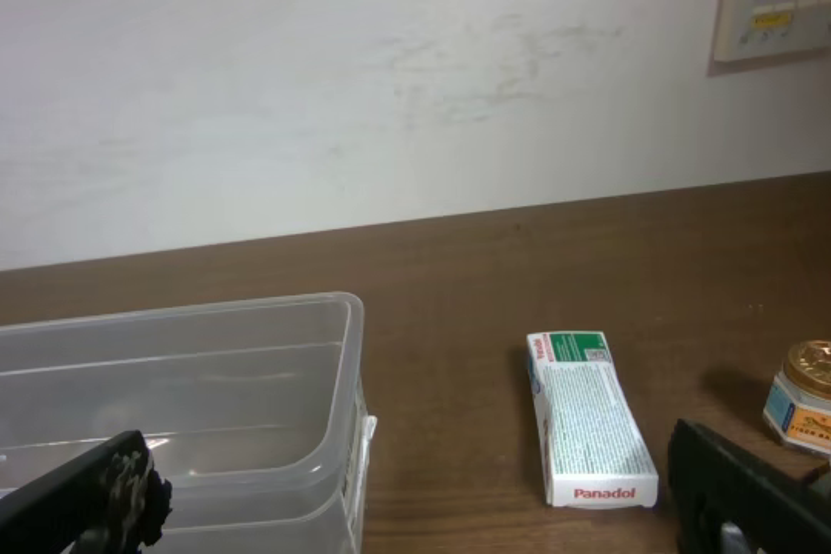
Side to side, the width of the box at <600, 474> is about 0.051 m.
